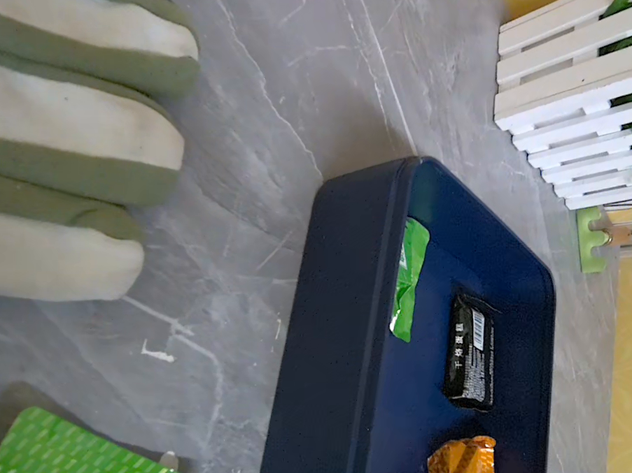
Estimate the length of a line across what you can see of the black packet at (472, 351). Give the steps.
Actual size ≈ 7.5 cm
Edge pixels: (466, 407), (478, 299)
Size in pixels = sqrt((478 - 466)^2 + (407 - 299)^2) = 109 px
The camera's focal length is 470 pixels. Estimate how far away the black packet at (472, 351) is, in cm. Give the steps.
Distance from the camera = focal length * actual size / size in pixels = 470 * 7.5 / 109 = 32.3 cm
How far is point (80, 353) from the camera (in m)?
0.158
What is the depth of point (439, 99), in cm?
34.2
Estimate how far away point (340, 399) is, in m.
0.193
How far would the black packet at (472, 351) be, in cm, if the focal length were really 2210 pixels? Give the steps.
Distance from the camera = focal length * actual size / size in pixels = 2210 * 7.5 / 109 = 152.1 cm
